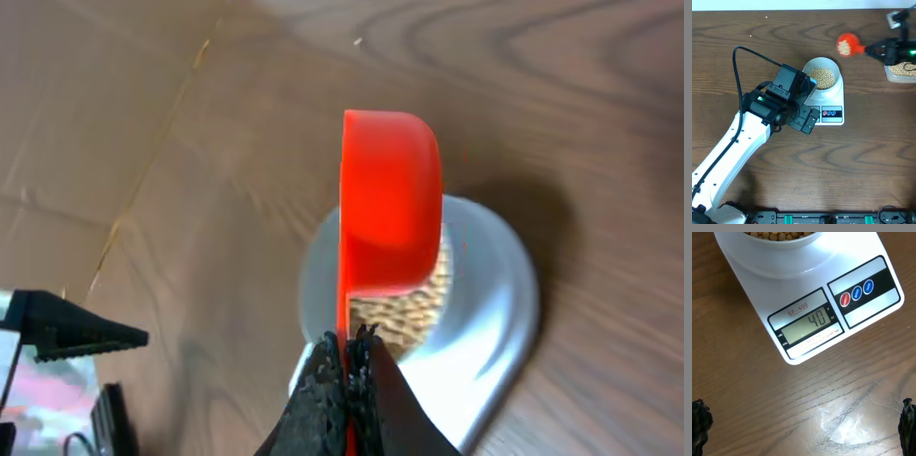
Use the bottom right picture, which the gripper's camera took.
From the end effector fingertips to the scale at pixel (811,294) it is 14.6 cm.
